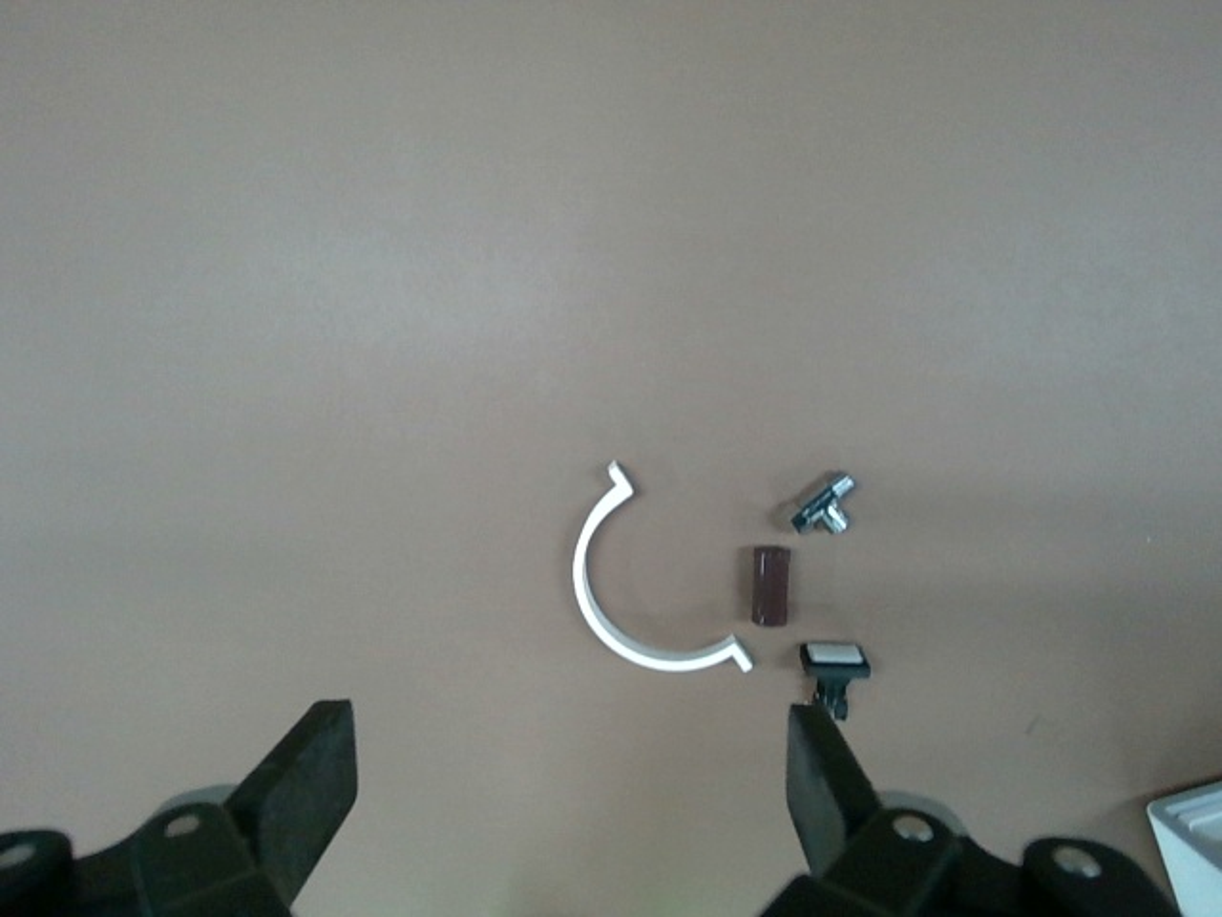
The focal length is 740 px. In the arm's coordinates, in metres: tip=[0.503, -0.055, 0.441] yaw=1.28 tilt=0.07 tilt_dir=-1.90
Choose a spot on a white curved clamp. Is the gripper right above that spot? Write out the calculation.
White curved clamp: at (634, 650)
Going straight down, the gripper lands at: (641, 495)
Offset right in the picture ≈ -0.007 m
Offset up in the picture ≈ -0.125 m
Picture right, in the arm's axes = (cos(yaw), sin(yaw)) = (cos(1.28), sin(1.28)) = (0.287, 0.958)
Picture up, in the arm's axes = (-sin(yaw), cos(yaw)) = (-0.958, 0.287)
Move = offset right × picture right + offset up × picture up = -0.007 × (0.287, 0.958) + (-0.125) × (-0.958, 0.287) = (0.118, -0.043) m
New position = tip + move = (0.503, -0.055) + (0.118, -0.043) = (0.621, -0.098) m
Distance to move = √(0.118² + (-0.043)²) = 0.126 m
Lined up (within 0.02 m)? 0.126 ≥ 0.02, so no
